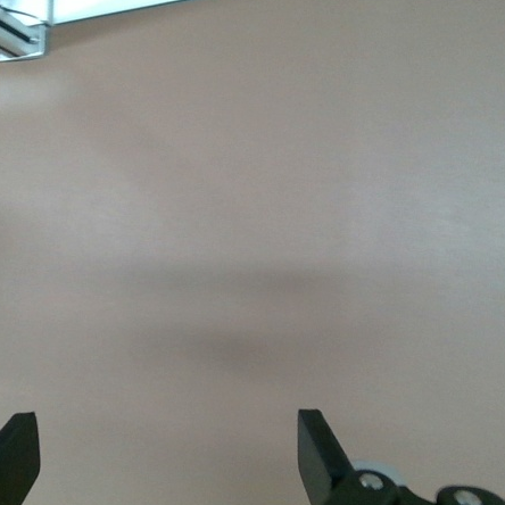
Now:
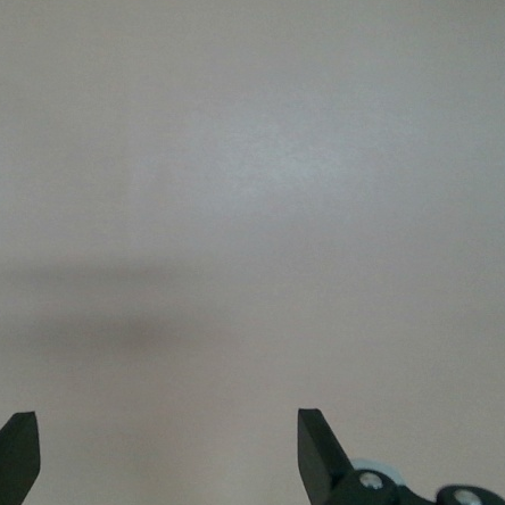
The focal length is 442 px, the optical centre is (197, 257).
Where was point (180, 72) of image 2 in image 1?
[413, 171]
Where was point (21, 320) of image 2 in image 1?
[190, 457]
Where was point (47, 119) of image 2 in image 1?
[236, 229]
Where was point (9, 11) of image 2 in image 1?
[203, 109]
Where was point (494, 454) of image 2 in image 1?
out of view
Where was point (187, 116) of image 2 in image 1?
[420, 229]
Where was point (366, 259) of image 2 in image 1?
out of view
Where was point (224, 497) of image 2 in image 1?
out of view
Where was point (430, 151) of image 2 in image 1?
out of view
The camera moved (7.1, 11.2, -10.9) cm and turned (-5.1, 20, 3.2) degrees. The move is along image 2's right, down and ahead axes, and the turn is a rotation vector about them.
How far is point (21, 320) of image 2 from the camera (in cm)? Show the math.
Same point in image 1: (190, 457)
Lens distortion: small
Corrected for the turn = (190, 457) rotated by (5.1, -20, -3.2) degrees = (42, 427)
Disparity in y = 427 - 320 = 107 px
Pixels from centre = 427 - 257 = 170 px
Depth = (focal length * move down - pixels from centre * move ahead) / disparity = (442 * 11.2 - 170 * (-10.9)) / 107 = (4950.4 - (-1853)) / 107 = 6803.4 / 107 = 63.6 cm
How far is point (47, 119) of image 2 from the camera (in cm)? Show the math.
Same point in image 1: (236, 229)
Lens distortion: small
Corrected for the turn = (236, 229) rotated by (5.1, -20, -3.2) degrees = (76, 189)
Disparity in y = 189 - 119 = 70 px
Pixels from centre = 189 - 257 = -68 px
Depth = (focal length * move down - pixels from centre * move ahead) / disparity = (442 * 11.2 - (-68) * (-10.9)) / 70 = (4950.4 - 741.2) / 70 = 4209.2 / 70 = 60.1 cm
